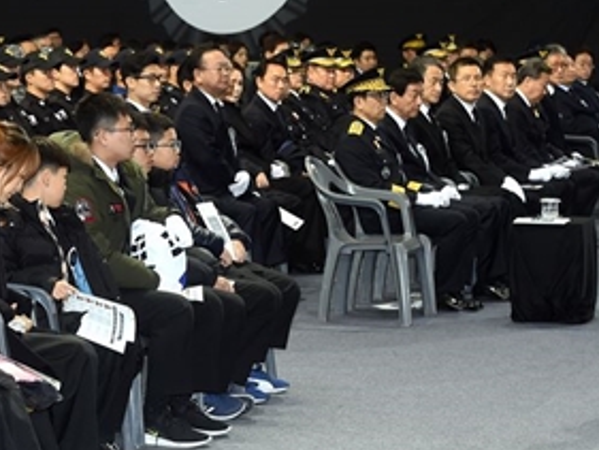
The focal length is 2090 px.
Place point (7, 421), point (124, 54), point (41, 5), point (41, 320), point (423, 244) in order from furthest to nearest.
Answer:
point (41, 5), point (124, 54), point (423, 244), point (41, 320), point (7, 421)

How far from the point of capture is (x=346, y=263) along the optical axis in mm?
10990

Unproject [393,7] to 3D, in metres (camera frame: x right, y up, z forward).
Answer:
(0.82, 1.90, 18.43)

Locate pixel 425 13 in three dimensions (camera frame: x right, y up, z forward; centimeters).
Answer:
(109, 184, 1839)

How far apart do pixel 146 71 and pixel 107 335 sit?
4.79 metres

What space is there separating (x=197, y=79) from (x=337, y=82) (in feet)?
16.0

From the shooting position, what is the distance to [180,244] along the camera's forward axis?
7879mm

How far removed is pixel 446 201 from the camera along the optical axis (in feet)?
36.0

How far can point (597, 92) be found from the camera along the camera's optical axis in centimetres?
1591

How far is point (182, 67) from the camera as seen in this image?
1251 cm

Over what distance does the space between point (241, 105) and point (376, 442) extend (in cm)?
644

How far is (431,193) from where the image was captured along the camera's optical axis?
10964 millimetres

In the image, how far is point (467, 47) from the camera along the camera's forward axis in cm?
1749

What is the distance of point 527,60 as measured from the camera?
46.0 feet

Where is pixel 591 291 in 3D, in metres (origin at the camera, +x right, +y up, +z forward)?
(1.44, -0.33, 10.47)

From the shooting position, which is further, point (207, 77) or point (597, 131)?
point (597, 131)

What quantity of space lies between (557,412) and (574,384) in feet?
2.13

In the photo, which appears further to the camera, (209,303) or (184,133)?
(184,133)

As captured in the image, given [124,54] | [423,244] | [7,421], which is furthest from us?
[124,54]

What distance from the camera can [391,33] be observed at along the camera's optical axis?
18461 mm

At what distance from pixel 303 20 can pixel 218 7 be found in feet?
2.48

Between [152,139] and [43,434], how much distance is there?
87.8 inches
